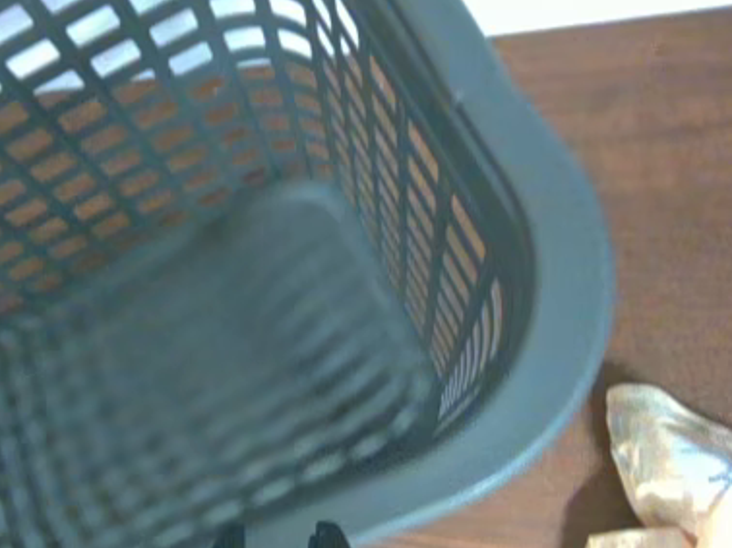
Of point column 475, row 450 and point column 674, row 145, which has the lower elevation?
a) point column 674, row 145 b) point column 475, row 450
a) point column 674, row 145
